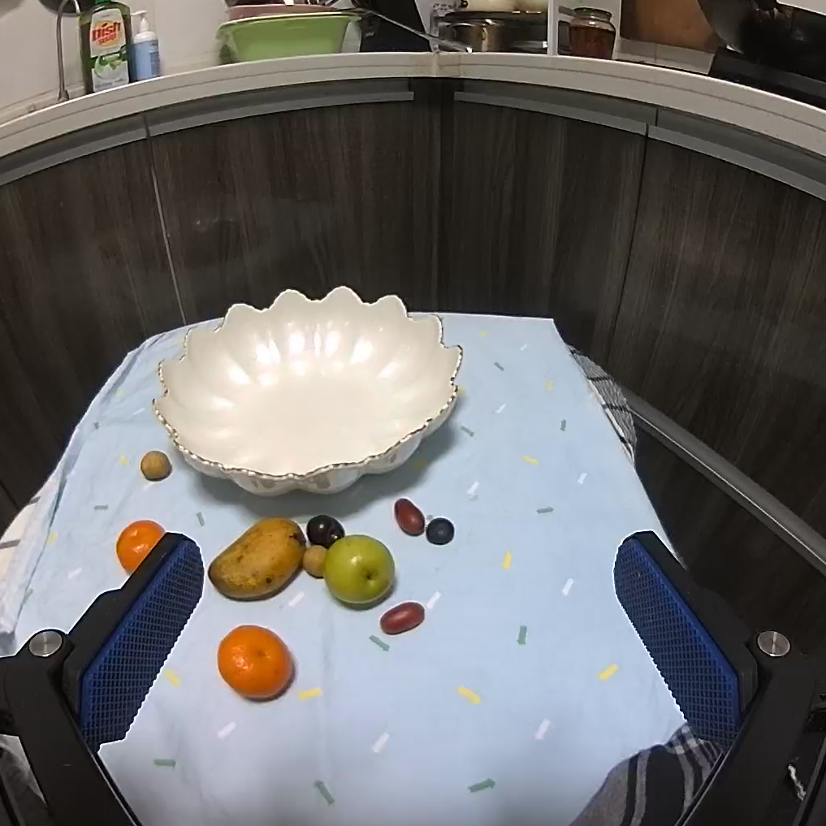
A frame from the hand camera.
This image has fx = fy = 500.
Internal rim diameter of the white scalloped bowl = 27 cm
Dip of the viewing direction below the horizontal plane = 40°
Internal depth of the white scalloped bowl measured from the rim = 6 cm
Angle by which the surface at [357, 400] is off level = 1°
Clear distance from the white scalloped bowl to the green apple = 4 cm
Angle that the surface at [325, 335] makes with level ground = 45°
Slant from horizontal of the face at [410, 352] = 52°
